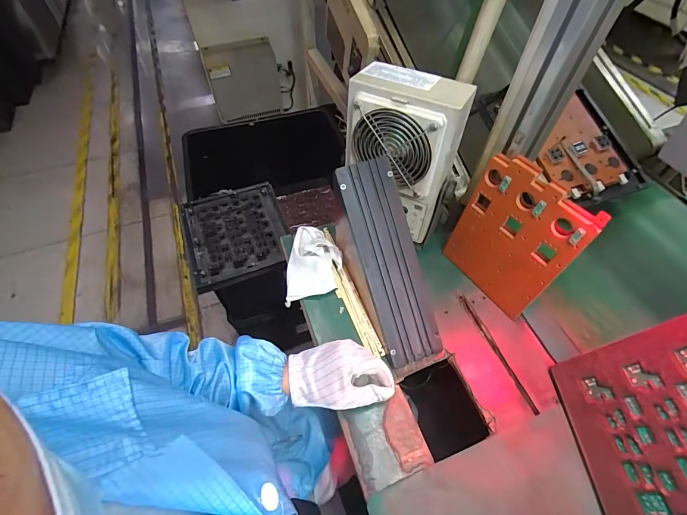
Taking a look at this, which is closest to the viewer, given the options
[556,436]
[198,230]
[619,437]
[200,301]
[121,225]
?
[619,437]

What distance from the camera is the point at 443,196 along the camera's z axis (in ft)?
1.66

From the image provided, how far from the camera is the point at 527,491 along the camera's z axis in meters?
0.38

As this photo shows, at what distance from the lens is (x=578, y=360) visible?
42.4 cm

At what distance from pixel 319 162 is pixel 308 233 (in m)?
0.76

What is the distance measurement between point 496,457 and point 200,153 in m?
1.21

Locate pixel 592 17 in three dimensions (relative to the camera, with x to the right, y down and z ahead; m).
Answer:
(0.230, -0.221, 0.315)

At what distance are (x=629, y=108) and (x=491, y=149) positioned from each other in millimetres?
468

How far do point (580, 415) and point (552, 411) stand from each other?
31mm

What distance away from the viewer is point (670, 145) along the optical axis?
16.38 inches

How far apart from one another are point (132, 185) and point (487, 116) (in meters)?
1.93

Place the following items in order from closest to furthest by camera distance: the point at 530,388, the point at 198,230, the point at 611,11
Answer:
the point at 611,11 → the point at 530,388 → the point at 198,230

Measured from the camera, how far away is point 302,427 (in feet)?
1.90

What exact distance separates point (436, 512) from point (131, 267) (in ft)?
5.68

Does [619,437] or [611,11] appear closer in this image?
[611,11]

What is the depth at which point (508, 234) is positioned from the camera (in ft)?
1.53

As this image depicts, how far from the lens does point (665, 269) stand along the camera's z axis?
1.990 feet

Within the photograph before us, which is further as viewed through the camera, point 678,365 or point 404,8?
point 404,8

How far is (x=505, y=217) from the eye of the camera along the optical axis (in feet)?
1.51

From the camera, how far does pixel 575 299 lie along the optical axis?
0.54m

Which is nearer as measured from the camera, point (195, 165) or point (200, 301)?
point (195, 165)

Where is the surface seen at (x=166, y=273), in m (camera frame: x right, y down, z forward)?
(-0.844, 0.078, 1.633)

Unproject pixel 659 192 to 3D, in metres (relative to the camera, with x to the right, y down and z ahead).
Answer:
(0.617, -0.126, 0.668)
